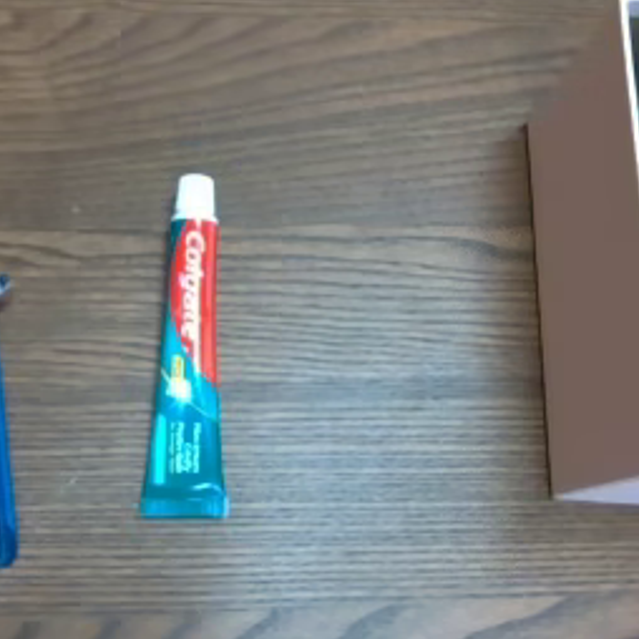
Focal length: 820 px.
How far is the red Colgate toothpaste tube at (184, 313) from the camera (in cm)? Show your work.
Physical size ≈ 14.3 cm
Endpoints: (184, 177), (184, 516)
Apparent size = 516 - 177 = 339 px
Depth = focal length · physical size / apparent size = 820 · 14.3 / 339 = 34.6 cm
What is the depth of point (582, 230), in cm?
33.4
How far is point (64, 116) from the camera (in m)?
0.393
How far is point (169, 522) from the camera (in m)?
0.327
